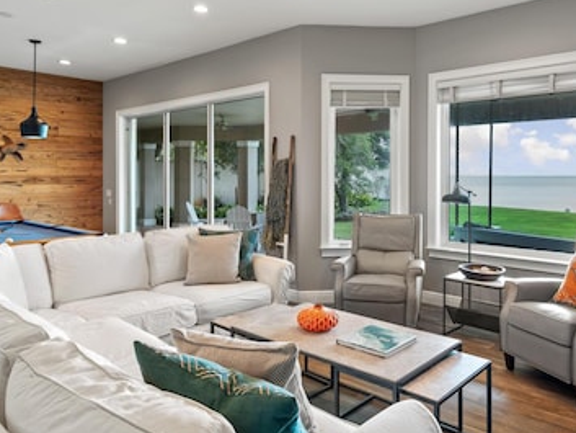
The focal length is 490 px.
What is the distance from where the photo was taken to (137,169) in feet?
25.6

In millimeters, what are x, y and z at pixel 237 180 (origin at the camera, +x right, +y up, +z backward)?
(-600, 460, -6110)

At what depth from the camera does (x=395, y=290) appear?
12.6ft

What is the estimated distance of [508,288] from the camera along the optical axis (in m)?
3.28

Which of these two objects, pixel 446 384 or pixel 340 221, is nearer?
pixel 446 384

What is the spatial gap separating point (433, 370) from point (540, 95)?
2930 millimetres

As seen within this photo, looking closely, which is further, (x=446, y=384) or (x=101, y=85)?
(x=101, y=85)

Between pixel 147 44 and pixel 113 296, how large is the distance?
11.0ft

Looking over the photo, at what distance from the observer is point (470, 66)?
4332 millimetres

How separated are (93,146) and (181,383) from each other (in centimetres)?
750

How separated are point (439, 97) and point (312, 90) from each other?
49.9 inches

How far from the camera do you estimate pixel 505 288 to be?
3.31 m

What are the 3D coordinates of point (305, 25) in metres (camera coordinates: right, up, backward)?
(0.19, 1.93, -4.81)

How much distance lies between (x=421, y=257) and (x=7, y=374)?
3805mm

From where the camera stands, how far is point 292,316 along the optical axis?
3011mm

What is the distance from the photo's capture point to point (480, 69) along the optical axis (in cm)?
426

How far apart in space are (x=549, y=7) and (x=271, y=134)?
2898 mm

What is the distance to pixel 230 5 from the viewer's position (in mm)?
4320

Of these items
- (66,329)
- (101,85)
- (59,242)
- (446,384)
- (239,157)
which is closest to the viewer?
(446,384)

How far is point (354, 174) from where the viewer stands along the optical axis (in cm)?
510

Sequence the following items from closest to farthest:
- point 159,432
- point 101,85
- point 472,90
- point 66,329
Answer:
point 159,432 → point 66,329 → point 472,90 → point 101,85

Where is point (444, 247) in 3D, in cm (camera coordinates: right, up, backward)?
(155, -30, -474)

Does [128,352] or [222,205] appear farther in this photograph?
[222,205]
